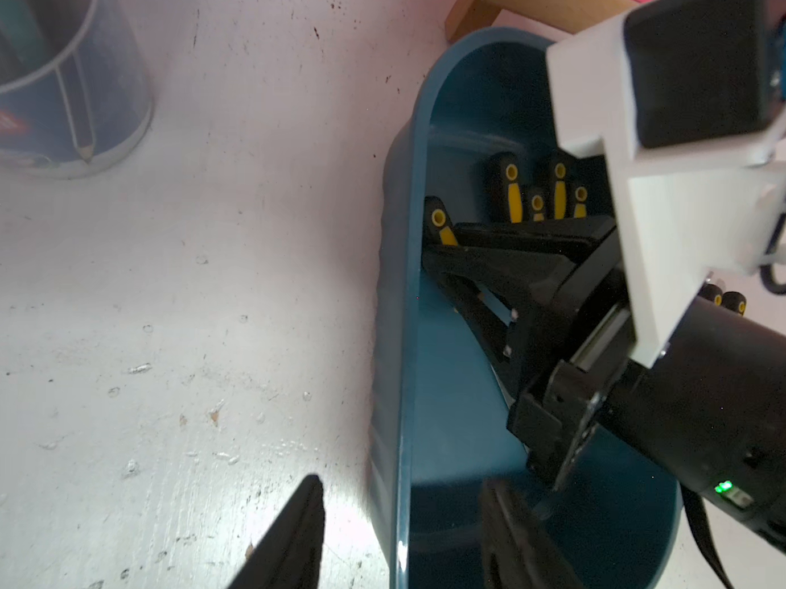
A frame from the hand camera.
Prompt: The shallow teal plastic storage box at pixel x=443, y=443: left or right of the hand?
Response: From what I can see, right.

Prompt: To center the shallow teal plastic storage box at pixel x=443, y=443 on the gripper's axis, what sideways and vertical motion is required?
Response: Go 23 millimetres right and 81 millimetres down.

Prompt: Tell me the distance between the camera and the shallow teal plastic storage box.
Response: Estimated at 211 millimetres.

